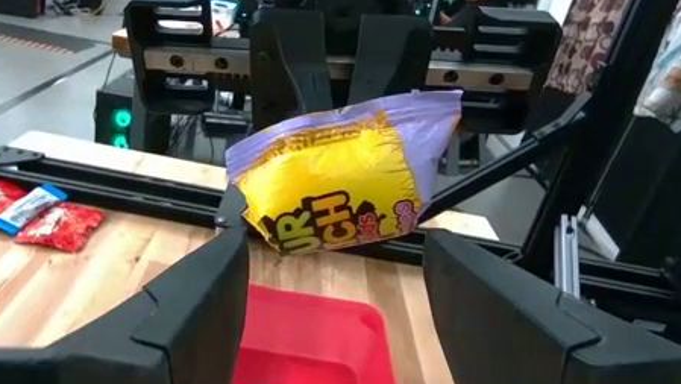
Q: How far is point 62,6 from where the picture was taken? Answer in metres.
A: approx. 4.838 metres
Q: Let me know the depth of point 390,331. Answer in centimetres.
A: approx. 53.7 centimetres
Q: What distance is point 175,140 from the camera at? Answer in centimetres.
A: approx. 229.6 centimetres
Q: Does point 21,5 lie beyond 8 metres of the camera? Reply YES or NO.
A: NO
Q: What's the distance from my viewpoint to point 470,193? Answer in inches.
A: approx. 24.6 inches
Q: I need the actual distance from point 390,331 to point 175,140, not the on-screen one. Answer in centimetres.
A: approx. 199.2 centimetres
